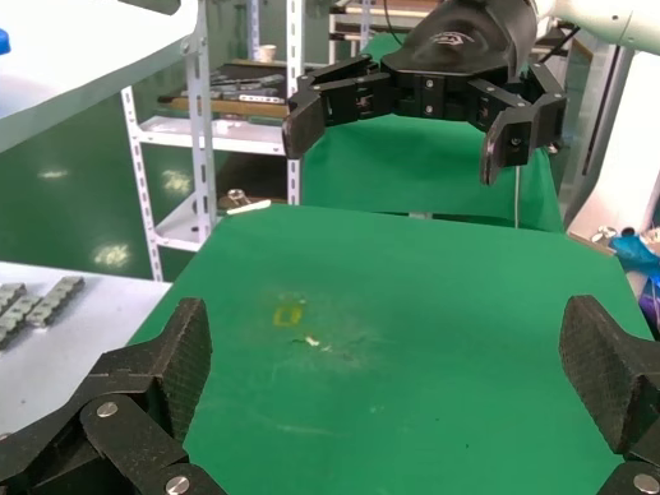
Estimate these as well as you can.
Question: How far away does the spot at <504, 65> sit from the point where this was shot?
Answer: It's roughly 317 mm from the lens.

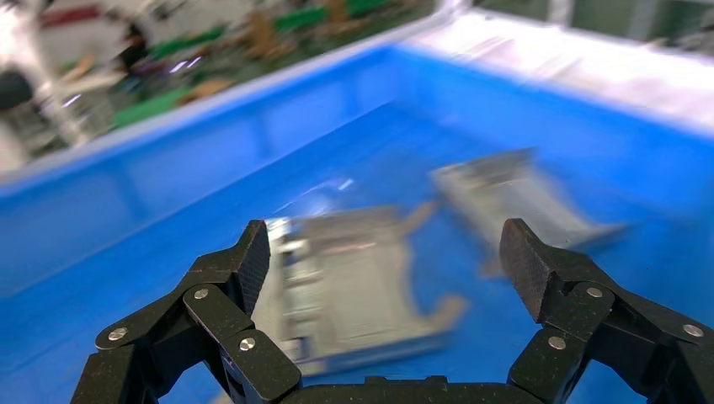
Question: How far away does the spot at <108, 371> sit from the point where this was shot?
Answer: It's roughly 81 mm from the lens.

